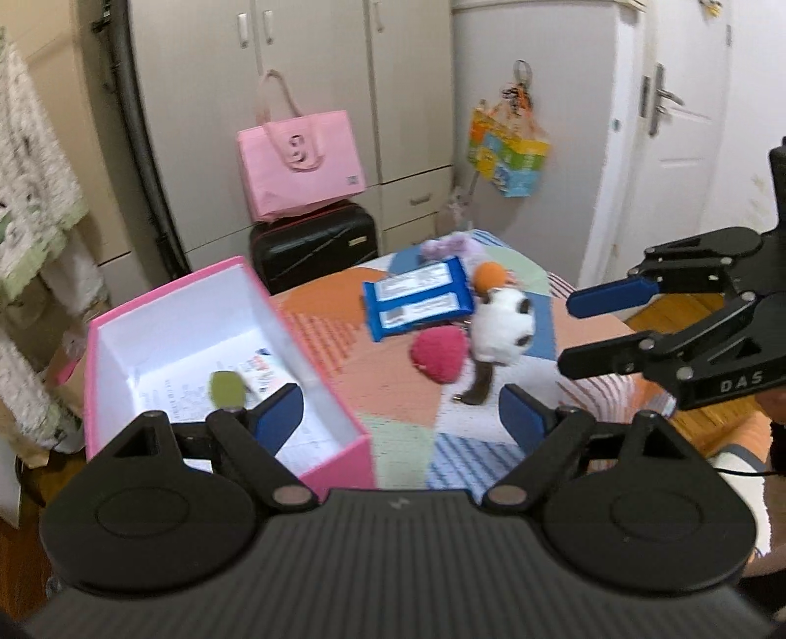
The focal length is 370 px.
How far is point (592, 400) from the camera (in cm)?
35.0
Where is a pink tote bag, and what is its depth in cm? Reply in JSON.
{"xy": [301, 165], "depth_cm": 93.0}
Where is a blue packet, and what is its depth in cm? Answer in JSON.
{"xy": [430, 294], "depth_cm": 44.1}
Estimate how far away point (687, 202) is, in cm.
111.6
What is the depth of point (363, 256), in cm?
105.8
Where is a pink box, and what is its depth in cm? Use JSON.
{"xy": [154, 351], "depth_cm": 38.0}
